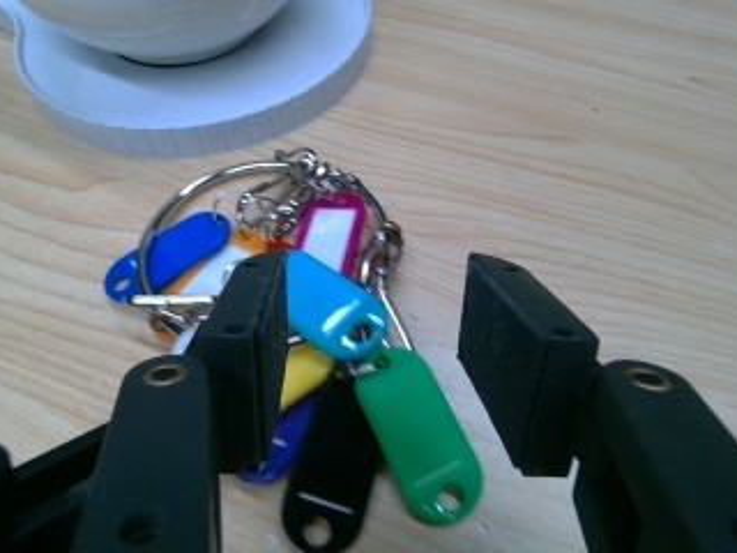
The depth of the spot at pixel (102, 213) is 7.3 in.
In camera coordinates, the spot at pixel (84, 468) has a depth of 2.6 in.
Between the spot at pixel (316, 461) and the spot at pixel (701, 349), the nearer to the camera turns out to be the spot at pixel (316, 461).
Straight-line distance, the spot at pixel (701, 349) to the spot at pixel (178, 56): 8.6 in.
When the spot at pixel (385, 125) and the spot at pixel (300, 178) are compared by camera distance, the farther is the spot at pixel (385, 125).
